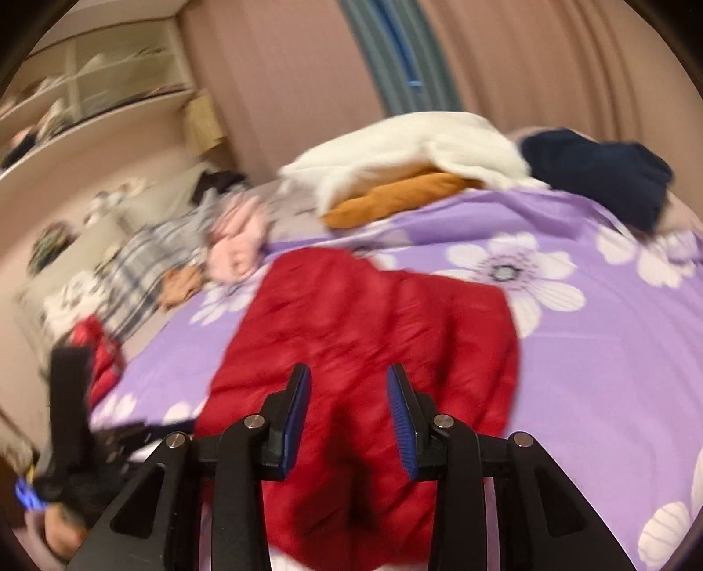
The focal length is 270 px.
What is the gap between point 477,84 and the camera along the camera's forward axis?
79.1 centimetres

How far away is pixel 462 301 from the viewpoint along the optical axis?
0.21 meters

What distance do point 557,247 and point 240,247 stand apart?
72.4cm

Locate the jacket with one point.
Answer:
(365, 333)

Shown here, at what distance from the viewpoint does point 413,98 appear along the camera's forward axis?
0.94m

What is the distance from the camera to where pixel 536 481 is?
46 mm

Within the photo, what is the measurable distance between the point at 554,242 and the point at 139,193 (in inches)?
66.83

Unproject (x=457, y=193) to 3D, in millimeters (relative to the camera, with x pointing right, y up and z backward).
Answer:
(195, 199, -441)

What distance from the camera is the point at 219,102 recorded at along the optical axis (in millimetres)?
1194

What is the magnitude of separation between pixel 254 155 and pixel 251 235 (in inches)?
41.34

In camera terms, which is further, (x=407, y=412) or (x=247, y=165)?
(x=247, y=165)

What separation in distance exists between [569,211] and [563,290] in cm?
17.7

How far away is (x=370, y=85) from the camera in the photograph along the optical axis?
3.154 feet

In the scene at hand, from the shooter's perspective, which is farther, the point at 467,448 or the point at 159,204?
the point at 159,204

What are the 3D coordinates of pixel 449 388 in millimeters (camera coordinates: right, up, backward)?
(62, -55, -158)

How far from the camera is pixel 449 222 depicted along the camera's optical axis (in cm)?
44.9

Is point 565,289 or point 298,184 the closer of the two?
point 565,289

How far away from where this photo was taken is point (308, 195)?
0.61m
